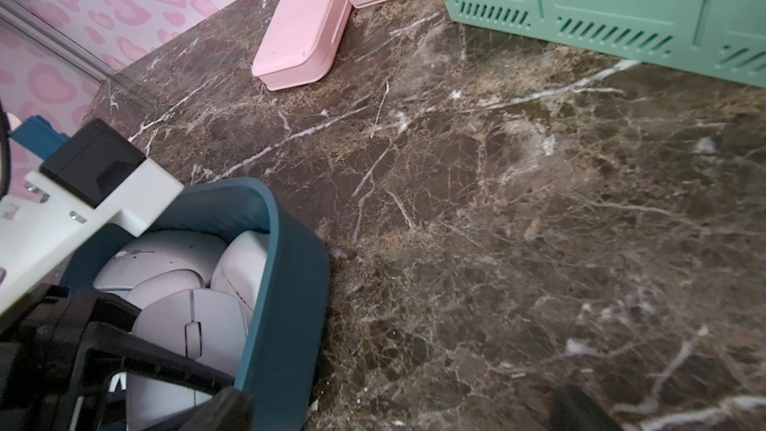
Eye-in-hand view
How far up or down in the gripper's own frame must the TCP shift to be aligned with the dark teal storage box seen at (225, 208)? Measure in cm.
Down by 2.3 cm.
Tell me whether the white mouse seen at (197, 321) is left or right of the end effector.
Left.
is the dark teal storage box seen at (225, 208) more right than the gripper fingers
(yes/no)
No.
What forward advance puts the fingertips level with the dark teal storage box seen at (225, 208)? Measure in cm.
16.0 cm.
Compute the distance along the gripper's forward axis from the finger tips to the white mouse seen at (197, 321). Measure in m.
0.078 m.
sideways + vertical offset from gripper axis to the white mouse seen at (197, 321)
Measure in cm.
Left by 10.6 cm; down by 4.5 cm.
